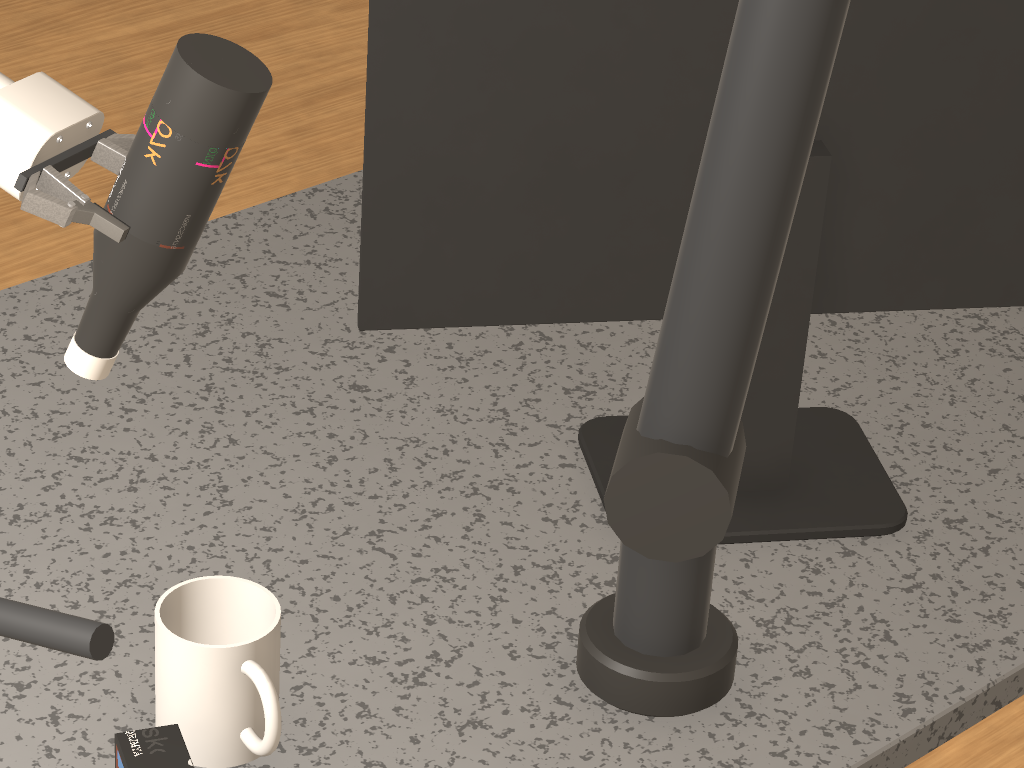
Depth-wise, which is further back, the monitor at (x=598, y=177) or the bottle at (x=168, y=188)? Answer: the monitor
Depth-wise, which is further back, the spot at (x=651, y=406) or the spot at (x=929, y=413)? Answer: the spot at (x=929, y=413)
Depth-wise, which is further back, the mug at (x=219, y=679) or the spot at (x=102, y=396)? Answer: the spot at (x=102, y=396)
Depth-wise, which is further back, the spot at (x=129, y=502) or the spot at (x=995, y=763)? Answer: the spot at (x=995, y=763)
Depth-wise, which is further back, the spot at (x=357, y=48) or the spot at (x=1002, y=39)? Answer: the spot at (x=357, y=48)
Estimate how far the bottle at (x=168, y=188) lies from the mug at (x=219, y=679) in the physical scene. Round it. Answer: around 0.3 m
